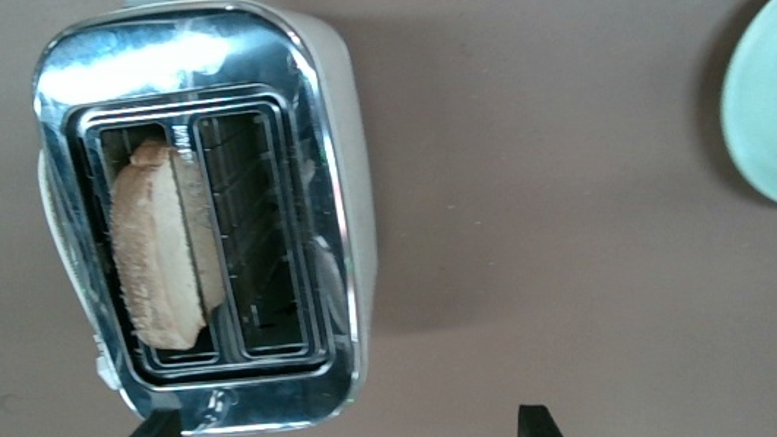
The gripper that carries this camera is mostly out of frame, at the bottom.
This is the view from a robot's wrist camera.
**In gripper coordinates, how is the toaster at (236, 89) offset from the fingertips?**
Estimate: 0.065 metres to the left, 0.109 metres up and 0.123 metres forward.

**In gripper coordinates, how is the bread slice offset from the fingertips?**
Estimate: 0.095 metres to the left, 0.024 metres up and 0.107 metres forward.

